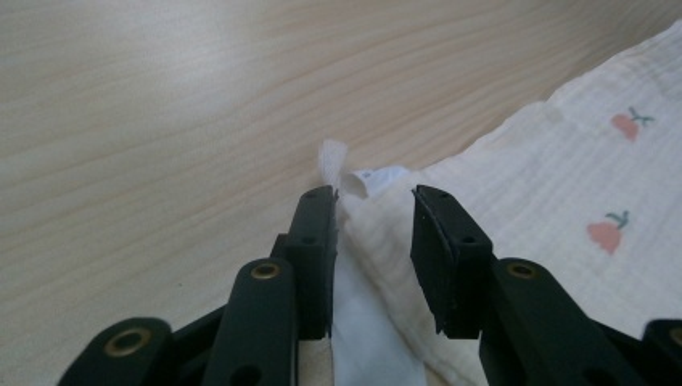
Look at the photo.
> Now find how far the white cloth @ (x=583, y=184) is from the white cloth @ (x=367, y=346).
~0.13 meters
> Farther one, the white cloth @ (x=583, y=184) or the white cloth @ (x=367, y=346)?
The white cloth @ (x=583, y=184)
